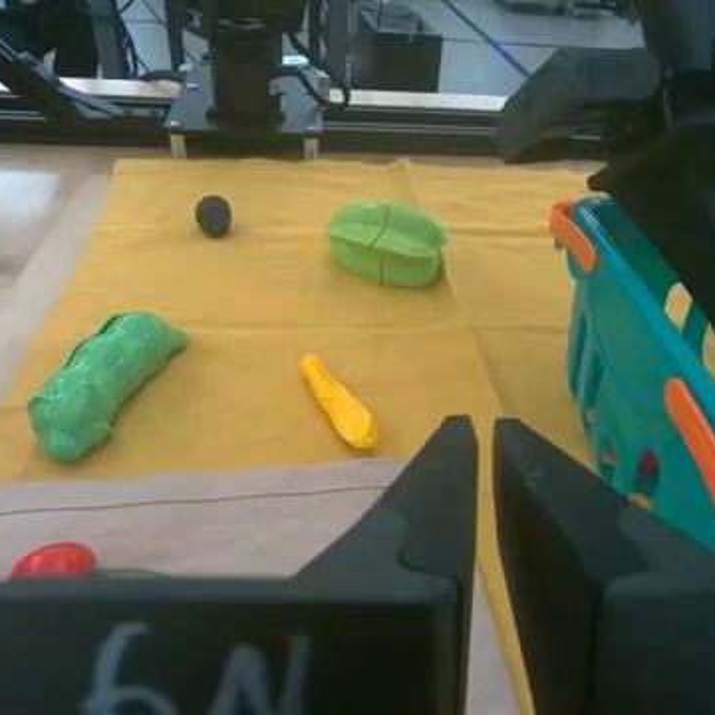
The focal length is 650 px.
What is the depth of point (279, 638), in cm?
3.5
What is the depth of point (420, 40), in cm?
221.0
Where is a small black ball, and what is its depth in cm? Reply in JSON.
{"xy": [211, 209], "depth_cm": 40.9}
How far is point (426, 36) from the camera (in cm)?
221.2
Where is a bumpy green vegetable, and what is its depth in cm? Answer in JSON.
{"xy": [128, 350], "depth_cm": 28.5}
